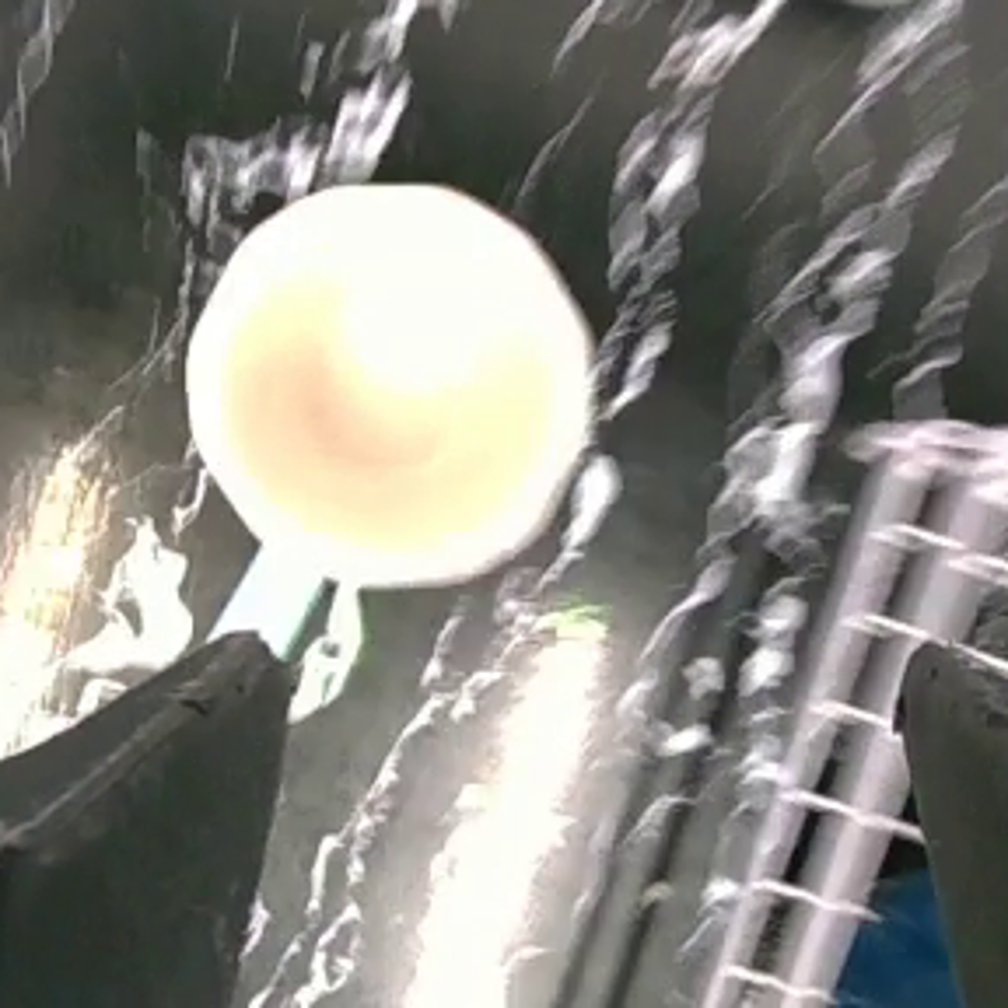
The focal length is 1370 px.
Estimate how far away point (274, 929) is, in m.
0.40
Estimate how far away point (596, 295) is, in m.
0.40
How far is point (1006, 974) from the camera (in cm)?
11.4
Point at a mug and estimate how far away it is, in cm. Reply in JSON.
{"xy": [390, 383], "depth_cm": 28.2}
